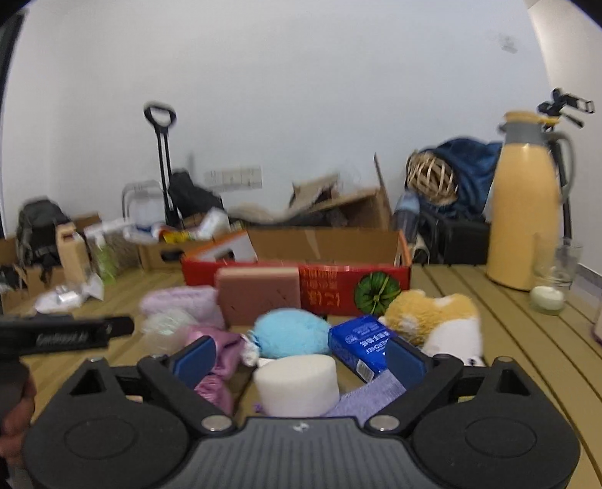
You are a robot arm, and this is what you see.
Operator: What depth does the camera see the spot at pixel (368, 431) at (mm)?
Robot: 51 mm
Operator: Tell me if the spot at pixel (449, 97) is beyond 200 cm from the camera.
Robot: no
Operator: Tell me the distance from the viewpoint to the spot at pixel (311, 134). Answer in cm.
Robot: 104.9 cm
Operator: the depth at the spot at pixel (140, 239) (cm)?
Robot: 56.2 cm
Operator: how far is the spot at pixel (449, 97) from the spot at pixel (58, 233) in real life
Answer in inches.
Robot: 53.4 in
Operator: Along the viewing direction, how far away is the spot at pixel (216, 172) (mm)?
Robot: 1141 mm
